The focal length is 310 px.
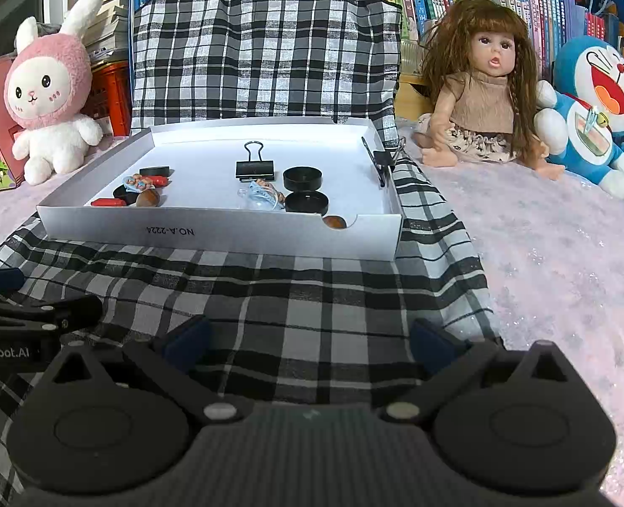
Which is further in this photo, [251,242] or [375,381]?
[251,242]

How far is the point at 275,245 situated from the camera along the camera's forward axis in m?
0.196

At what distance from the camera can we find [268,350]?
0.476 ft

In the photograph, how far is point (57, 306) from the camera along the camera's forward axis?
114 mm

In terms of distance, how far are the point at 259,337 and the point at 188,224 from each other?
0.092 meters

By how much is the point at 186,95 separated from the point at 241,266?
1.049 feet

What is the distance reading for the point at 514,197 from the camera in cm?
27.6

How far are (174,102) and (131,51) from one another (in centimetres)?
16.4

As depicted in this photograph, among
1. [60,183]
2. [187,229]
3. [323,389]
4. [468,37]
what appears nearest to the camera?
[323,389]

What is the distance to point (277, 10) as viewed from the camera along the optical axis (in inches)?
13.26

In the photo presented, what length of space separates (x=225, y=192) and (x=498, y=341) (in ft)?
0.785

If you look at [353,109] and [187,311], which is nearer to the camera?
[187,311]

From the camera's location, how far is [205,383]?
0.419 ft

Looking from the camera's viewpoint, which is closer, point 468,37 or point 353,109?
point 468,37

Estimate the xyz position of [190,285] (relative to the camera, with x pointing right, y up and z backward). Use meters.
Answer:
(-0.073, -0.019, -0.177)

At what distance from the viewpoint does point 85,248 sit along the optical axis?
20.8 centimetres

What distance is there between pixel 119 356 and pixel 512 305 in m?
0.206

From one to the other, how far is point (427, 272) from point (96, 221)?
0.802ft

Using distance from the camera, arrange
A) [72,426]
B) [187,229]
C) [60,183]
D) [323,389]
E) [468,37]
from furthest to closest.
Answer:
[60,183] → [468,37] → [187,229] → [323,389] → [72,426]

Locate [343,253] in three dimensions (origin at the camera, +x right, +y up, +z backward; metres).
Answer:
(0.020, 0.000, -0.196)

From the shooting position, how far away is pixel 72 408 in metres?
0.046

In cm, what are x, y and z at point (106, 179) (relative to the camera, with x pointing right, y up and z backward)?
(-23.7, 8.4, -29.7)

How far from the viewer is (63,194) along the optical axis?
0.761 feet
